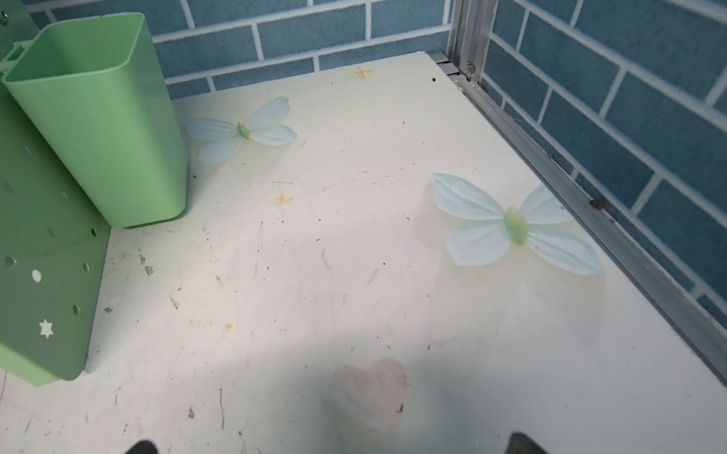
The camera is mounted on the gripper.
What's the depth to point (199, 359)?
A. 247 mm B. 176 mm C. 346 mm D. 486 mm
B
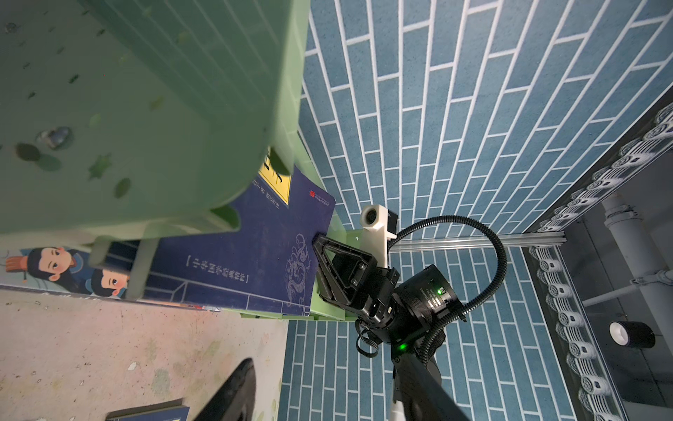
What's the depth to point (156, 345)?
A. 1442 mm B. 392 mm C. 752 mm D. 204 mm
B
